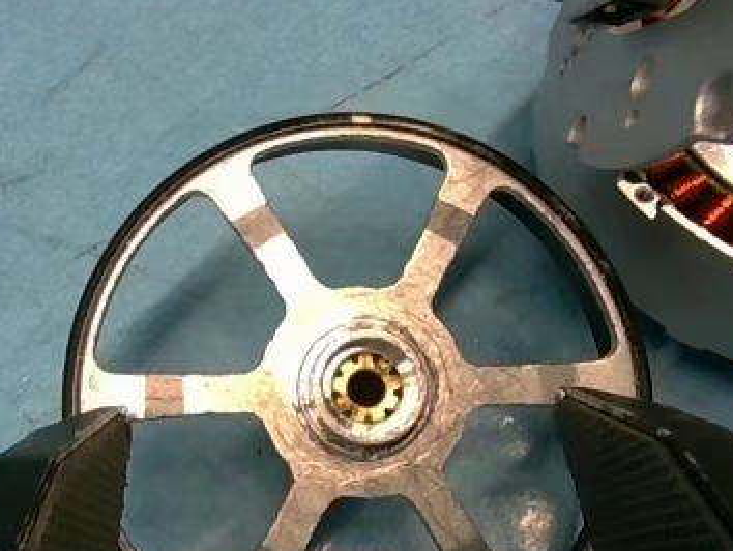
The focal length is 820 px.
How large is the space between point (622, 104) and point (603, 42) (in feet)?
0.037

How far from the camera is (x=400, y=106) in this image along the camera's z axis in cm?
17.4

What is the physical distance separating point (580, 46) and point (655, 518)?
0.065m

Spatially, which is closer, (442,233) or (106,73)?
(442,233)

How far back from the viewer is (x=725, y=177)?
5.10 inches

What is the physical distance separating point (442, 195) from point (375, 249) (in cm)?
3.3

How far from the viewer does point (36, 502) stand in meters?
0.070

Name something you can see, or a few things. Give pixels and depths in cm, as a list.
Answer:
- spoked rotor [359, 402]: 11.6 cm

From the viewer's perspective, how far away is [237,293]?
149mm

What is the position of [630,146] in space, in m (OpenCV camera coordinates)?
(0.031, -0.015, 0.102)

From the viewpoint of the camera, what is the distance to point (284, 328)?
0.373ft

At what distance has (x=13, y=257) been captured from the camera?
0.150 m

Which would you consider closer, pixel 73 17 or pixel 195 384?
pixel 195 384

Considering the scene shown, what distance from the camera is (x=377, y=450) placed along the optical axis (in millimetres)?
117

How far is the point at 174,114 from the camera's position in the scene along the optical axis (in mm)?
166

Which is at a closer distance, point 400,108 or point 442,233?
point 442,233

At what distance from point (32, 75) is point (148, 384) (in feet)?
0.298

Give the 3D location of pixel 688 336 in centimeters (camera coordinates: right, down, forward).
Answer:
(5.2, 1.0, 13.8)
